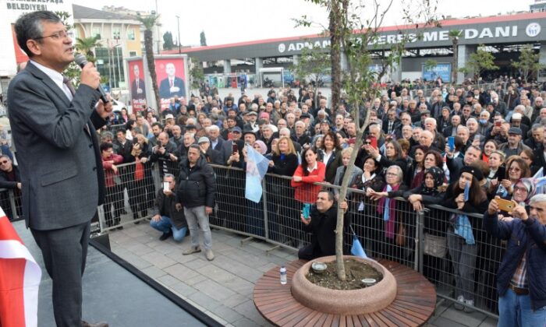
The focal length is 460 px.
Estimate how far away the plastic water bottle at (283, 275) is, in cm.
485.7
